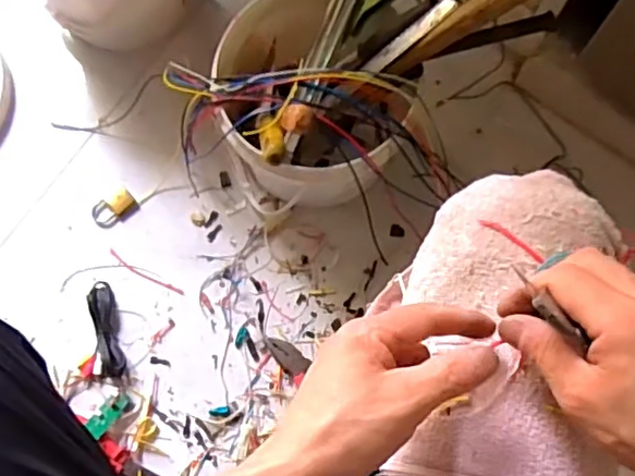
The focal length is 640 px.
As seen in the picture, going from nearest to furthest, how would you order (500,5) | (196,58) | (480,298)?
(480,298), (500,5), (196,58)

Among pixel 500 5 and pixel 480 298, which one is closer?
pixel 480 298

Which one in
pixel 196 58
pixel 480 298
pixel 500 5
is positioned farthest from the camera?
pixel 196 58

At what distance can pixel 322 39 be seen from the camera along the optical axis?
0.77 meters

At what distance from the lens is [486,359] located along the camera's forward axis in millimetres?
343

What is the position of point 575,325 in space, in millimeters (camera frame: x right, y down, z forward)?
(130, 46, 324)

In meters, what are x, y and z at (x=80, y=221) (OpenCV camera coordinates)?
(-0.317, -0.017, 0.862)

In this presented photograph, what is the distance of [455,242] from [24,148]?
0.68 metres

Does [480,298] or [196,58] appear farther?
[196,58]

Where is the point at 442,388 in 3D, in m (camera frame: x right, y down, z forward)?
(0.065, 0.079, 0.327)

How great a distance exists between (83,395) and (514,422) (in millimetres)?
594

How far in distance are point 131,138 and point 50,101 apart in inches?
4.82

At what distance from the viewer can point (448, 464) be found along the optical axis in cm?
38.9

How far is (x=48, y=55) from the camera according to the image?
939mm

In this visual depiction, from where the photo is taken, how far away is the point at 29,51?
932mm

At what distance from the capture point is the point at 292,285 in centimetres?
84.0

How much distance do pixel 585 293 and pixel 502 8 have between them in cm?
40.1

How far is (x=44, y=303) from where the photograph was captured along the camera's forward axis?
0.83 m

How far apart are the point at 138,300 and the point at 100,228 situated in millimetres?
112

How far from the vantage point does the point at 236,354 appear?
81.3 cm

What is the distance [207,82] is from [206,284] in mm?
249

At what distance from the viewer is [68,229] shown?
0.86 meters
